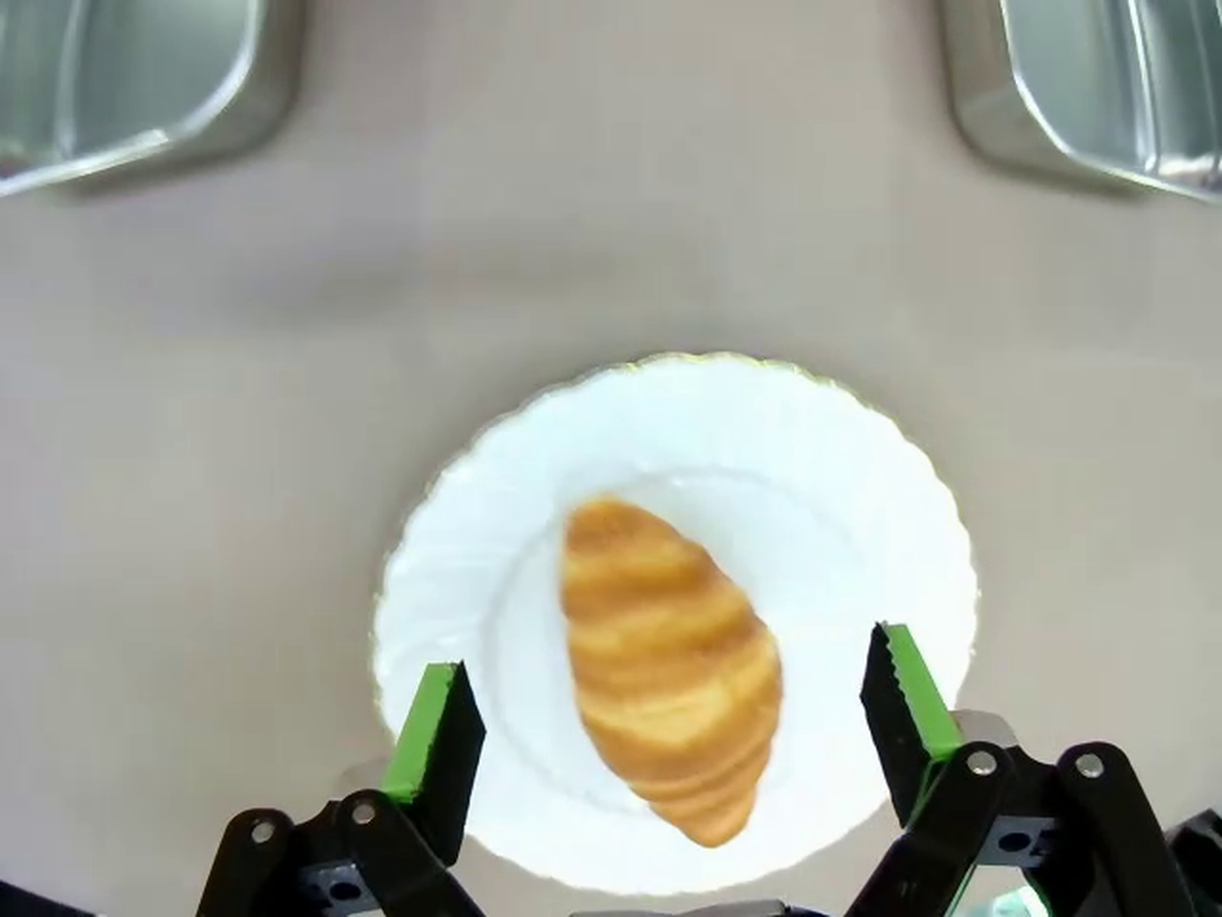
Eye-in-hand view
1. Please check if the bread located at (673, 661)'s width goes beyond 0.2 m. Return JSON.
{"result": false}
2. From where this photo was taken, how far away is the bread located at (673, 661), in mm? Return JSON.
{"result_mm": 205}
